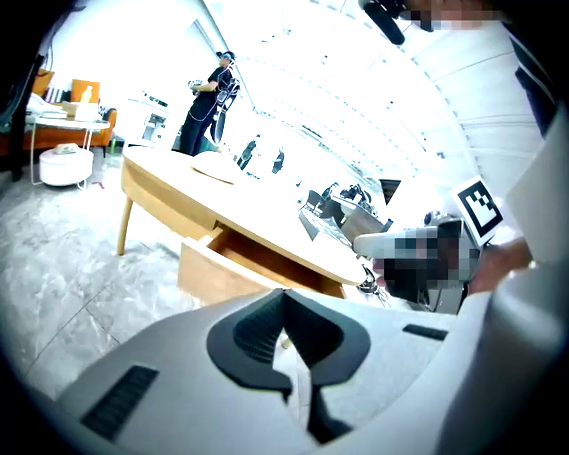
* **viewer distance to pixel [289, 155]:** 4.996 meters
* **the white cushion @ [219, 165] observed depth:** 0.440 meters
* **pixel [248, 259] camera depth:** 0.337 meters
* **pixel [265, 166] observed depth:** 5.268 meters
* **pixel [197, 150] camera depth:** 1.444 meters
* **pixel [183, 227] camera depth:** 0.299 meters
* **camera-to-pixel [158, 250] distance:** 0.531 meters
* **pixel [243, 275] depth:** 0.180 meters
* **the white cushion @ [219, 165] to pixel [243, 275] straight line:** 0.431 meters
